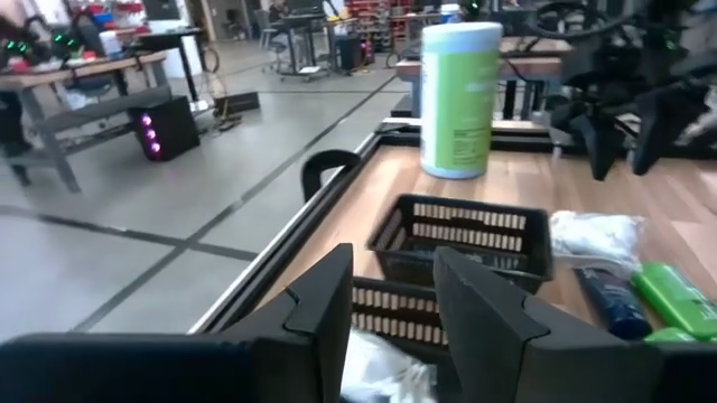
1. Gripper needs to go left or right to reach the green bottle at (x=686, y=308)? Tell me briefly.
Looks like right.
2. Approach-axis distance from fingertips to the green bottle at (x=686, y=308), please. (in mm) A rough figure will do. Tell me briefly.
144 mm in the pointing direction.
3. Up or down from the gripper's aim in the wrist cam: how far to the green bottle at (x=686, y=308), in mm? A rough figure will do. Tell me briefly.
Offset is 118 mm down.
